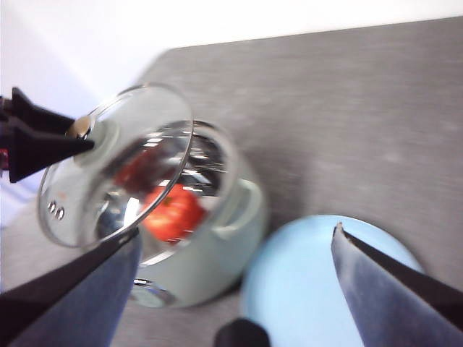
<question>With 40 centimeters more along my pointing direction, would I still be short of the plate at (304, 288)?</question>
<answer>No</answer>
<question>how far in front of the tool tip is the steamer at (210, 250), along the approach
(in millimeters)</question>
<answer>About 198 millimeters</answer>
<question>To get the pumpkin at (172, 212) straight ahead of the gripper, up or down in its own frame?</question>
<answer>Down</answer>
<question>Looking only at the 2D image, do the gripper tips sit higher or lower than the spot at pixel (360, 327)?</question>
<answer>Higher</answer>
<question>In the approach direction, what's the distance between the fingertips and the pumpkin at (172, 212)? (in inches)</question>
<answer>About 10.5 inches</answer>
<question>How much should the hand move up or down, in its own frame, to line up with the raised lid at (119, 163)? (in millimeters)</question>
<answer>Down by 83 millimeters</answer>
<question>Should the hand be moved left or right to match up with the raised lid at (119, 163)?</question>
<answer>Left</answer>
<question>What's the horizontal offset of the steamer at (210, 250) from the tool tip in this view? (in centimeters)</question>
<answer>Left by 3.0 centimeters</answer>
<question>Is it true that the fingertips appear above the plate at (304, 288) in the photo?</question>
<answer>Yes</answer>
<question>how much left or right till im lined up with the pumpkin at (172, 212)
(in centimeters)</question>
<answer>Left by 8.5 centimeters</answer>
